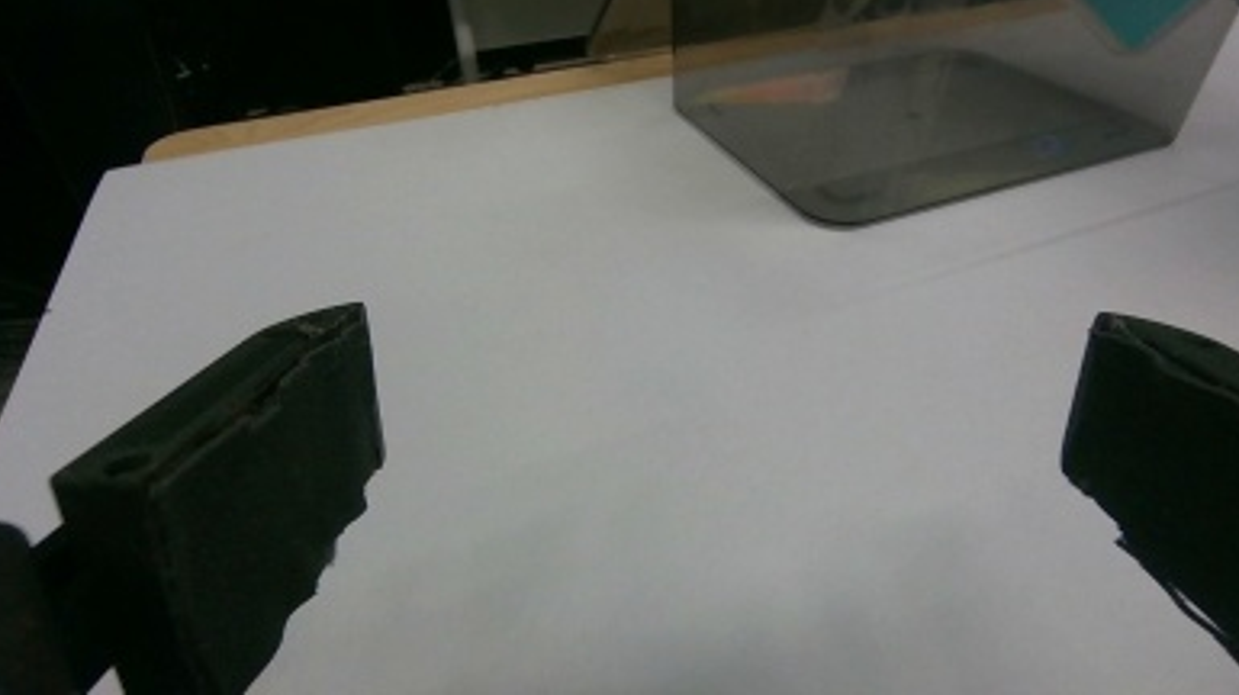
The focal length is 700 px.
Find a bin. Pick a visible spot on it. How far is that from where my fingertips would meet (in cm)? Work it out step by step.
Where the fingertips would meet: at (716, 356), depth ≈ 11.4 cm
Bin: at (941, 82), depth ≈ 26.7 cm
Ahead = object depth - fingertip depth = 26.7 - 11.4 = 15.3 cm
Right of the fingertips ≈ 9.9 cm
Down from the fingertips ≈ -9.5 cm
Distance = √(ahead² + right² + down²) = √(15.3² + 9.9² + (-9.5)²) = 20.6 cm
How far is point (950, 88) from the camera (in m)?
0.271
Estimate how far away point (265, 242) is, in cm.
29.6
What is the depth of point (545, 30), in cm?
171.8
